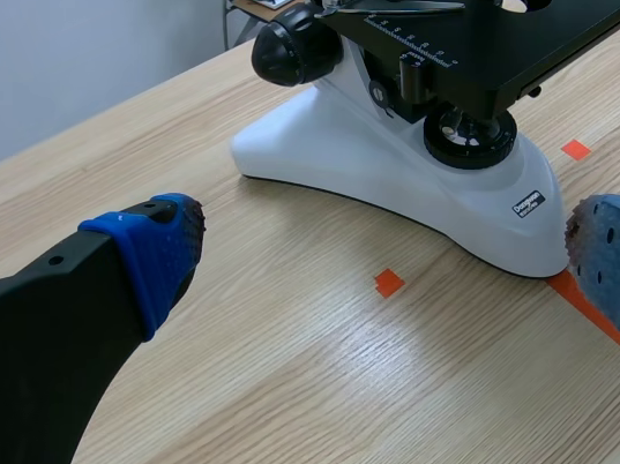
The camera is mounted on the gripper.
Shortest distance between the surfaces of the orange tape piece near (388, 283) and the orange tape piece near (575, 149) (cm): 19.7
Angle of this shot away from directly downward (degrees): 37
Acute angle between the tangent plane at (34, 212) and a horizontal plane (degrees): 0
